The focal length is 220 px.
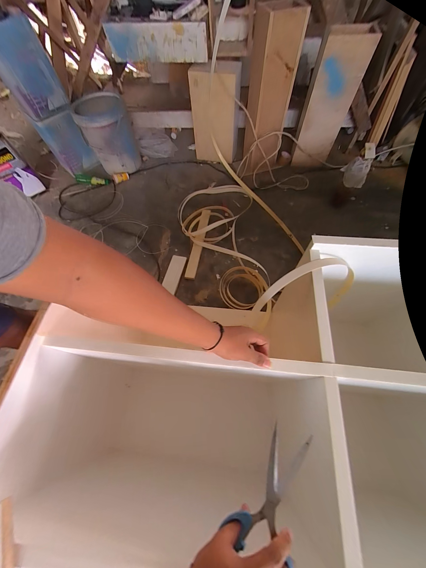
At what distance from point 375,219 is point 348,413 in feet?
3.55

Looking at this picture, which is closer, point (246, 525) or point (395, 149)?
point (246, 525)

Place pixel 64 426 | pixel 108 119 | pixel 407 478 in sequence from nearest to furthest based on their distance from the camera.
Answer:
pixel 407 478 → pixel 64 426 → pixel 108 119

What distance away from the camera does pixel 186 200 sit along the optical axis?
1.30m

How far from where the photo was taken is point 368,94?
1331mm

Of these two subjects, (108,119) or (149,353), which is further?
(108,119)

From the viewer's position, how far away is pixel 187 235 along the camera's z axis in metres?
1.19

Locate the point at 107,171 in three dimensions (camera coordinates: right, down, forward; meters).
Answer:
(-0.756, -0.806, 1.539)

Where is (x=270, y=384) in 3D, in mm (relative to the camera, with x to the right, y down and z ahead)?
(214, 376, 802)

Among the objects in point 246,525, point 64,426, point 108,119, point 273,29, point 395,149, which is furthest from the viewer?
point 395,149

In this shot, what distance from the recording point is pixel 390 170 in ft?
4.96

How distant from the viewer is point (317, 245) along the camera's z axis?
1.634 ft

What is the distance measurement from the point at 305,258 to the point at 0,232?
0.54 metres

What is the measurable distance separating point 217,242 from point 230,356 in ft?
2.98

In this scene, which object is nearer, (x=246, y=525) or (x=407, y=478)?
(x=246, y=525)

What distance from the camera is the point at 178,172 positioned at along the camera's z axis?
5.368 ft

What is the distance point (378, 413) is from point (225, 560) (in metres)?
0.74

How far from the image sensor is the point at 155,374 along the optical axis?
2.850 feet

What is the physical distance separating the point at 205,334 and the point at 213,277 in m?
0.80

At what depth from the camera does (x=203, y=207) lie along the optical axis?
53.35 inches

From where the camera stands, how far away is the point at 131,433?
77.7 centimetres

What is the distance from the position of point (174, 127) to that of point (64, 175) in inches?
35.10

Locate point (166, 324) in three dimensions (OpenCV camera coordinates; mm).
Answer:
(-63, 56, 295)
